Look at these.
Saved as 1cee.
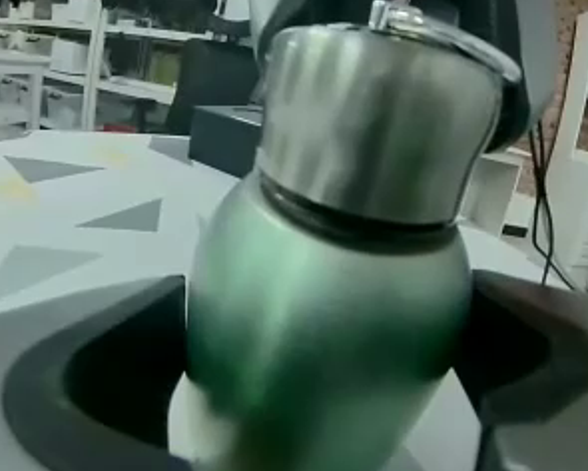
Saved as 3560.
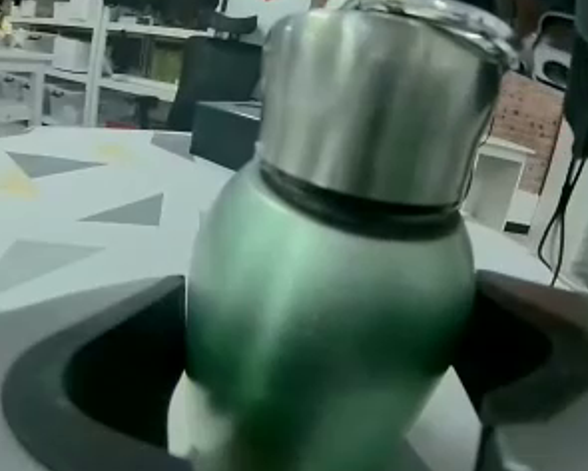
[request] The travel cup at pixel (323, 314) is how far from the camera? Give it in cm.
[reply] 8 centimetres
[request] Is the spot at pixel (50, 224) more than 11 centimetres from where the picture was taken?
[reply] yep
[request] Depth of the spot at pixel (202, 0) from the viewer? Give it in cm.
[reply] 140 centimetres
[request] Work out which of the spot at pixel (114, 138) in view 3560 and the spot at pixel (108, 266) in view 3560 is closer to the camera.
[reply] the spot at pixel (108, 266) in view 3560
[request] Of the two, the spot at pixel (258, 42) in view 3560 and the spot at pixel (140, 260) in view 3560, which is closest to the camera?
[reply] the spot at pixel (140, 260) in view 3560
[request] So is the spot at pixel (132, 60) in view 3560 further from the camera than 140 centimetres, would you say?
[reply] yep
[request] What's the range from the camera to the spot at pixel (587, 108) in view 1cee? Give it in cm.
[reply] 172 centimetres
